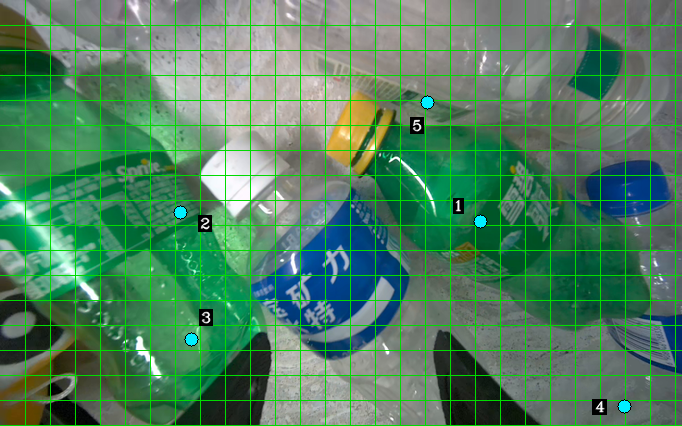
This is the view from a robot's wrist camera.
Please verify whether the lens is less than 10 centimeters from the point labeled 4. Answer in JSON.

{"value": false}

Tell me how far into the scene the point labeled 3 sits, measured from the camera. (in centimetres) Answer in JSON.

{"value_cm": 10}

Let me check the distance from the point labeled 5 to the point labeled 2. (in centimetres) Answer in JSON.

{"value_cm": 12}

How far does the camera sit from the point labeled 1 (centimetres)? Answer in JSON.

{"value_cm": 9}

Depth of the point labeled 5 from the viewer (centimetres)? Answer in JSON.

{"value_cm": 11}

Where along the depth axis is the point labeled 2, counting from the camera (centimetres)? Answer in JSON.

{"value_cm": 10}

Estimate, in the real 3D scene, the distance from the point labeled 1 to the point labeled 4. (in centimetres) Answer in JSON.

{"value_cm": 28}

